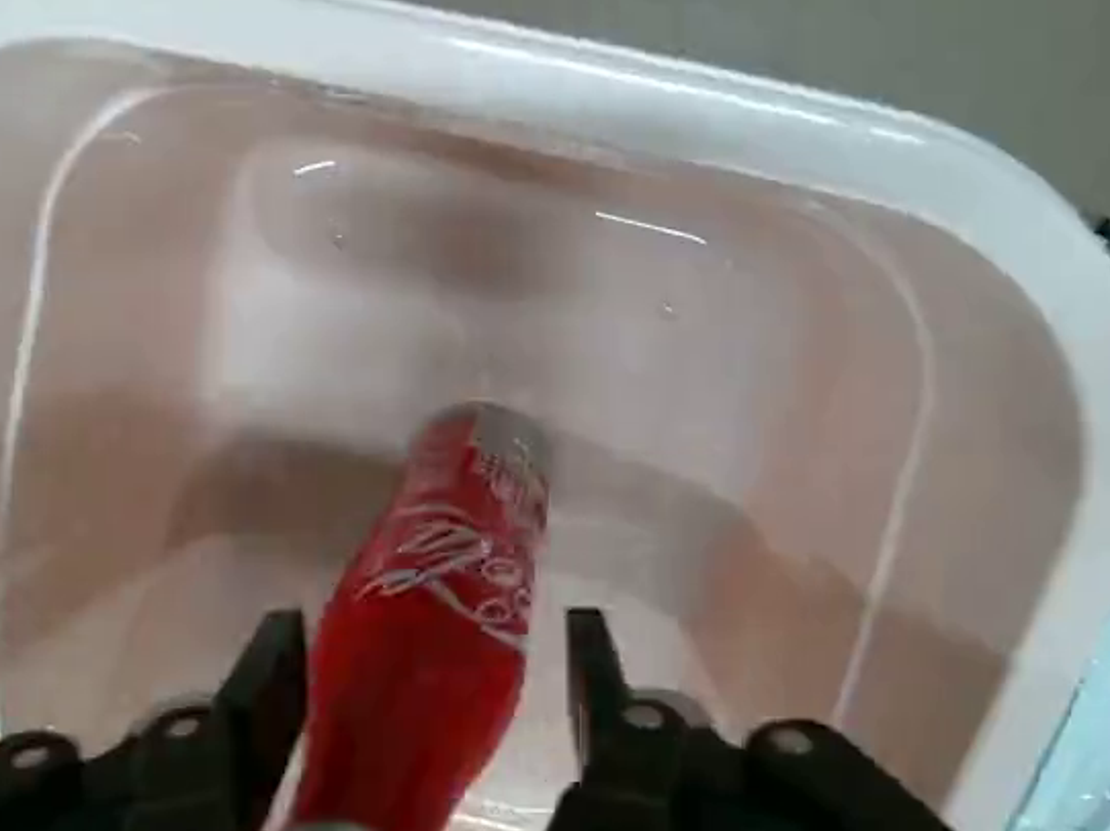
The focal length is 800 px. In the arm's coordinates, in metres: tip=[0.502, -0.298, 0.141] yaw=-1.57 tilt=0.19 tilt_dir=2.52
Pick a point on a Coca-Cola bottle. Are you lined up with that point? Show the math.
Coca-Cola bottle: pixel (431, 625)
Where the gripper would land: (456, 579)
Error right in the picture ≈ -0.003 m
Error up in the picture ≈ -0.003 m
Picture right, in the arm's axes = (cos(yaw), sin(yaw)) = (cos(-1.57), sin(-1.57)) = (0.001, -1.000)
Picture up, in the arm's axes = (-sin(yaw), cos(yaw)) = (1.000, 0.001)
Move = error right × picture right + error up × picture up = -0.003 × (0.001, -1.000) + (-0.003) × (1.000, 0.001) = (-0.003, 0.003) m
Goal = tip + move = (0.502, -0.298) + (-0.003, 0.003) = (0.499, -0.295) m
Distance to move = √((-0.003)² + 0.003²) = 0.004 m
Lined up (within 0.02 m)? 0.004 < 0.02, so yes
